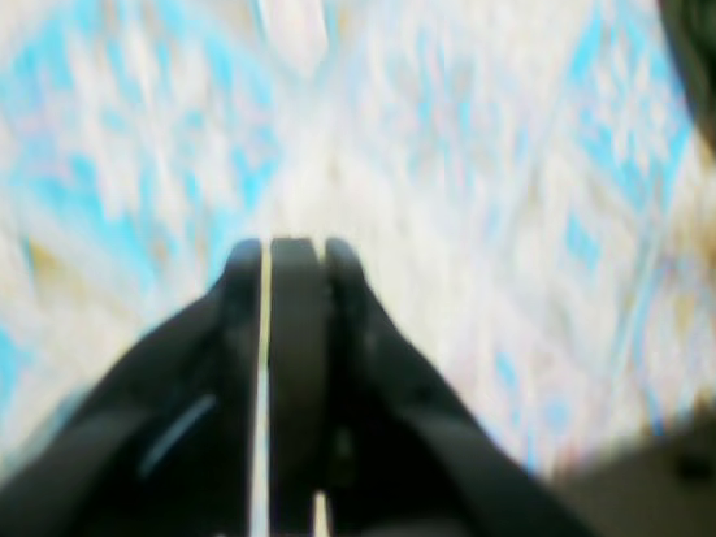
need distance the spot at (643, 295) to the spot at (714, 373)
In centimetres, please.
Just about 6.3 centimetres.
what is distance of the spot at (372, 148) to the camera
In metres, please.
Its depth is about 0.263 metres.
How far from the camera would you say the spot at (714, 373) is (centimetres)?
I'd estimate 36.4 centimetres.
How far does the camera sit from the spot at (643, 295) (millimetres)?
Looks like 342 millimetres.
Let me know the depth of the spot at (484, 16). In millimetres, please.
312 millimetres from the camera.
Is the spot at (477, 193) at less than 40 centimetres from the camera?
Yes.
